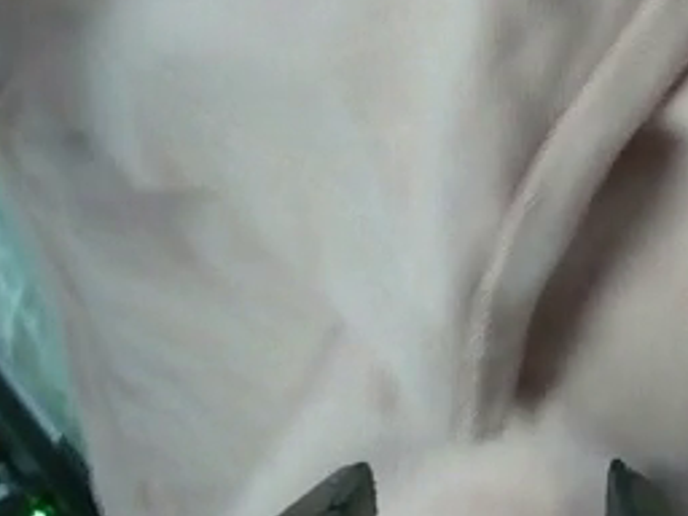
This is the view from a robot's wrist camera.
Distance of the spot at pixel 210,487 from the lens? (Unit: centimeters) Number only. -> 30.9
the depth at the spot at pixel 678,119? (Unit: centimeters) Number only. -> 11.5
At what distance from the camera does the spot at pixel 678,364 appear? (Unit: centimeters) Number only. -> 13.0
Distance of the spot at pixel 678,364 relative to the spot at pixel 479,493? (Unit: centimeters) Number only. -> 6.3
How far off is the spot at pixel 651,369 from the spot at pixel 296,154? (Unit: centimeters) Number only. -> 7.1
